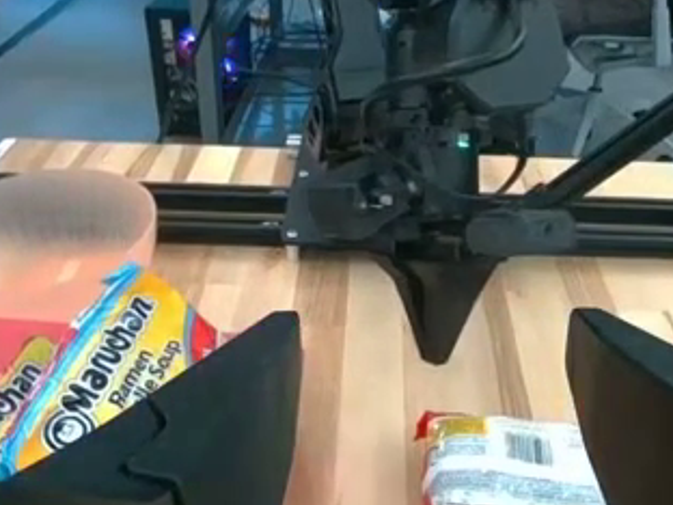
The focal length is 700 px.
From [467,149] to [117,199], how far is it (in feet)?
1.037

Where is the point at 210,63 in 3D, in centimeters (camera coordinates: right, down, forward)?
(-35.1, -53.1, 196.5)

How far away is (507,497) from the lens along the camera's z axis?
0.386 metres

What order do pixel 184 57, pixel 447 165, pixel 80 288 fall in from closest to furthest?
pixel 447 165, pixel 80 288, pixel 184 57

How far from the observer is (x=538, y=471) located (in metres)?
0.399

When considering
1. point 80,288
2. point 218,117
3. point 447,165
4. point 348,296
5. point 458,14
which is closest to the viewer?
point 458,14

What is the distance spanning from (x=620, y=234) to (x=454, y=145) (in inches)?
11.61

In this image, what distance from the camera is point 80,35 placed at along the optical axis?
11.585 feet

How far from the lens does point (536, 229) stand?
360 millimetres

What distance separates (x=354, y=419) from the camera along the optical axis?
473 mm

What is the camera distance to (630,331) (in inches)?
3.75

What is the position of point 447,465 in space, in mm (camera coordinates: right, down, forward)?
(64, 121, 400)

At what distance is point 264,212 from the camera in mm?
661

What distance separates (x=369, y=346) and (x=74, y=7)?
154.59 inches

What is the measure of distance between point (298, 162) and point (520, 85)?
0.386 metres

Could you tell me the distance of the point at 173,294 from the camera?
0.384 metres

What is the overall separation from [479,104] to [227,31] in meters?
2.043

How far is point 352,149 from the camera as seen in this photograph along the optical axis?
54.4 cm

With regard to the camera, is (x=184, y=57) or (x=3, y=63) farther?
(x=3, y=63)

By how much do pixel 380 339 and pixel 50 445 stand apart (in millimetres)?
280

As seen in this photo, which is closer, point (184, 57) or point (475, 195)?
point (475, 195)

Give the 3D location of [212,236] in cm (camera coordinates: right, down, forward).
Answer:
(-11.0, -1.5, 63.6)

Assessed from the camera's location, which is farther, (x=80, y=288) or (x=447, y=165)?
(x=80, y=288)
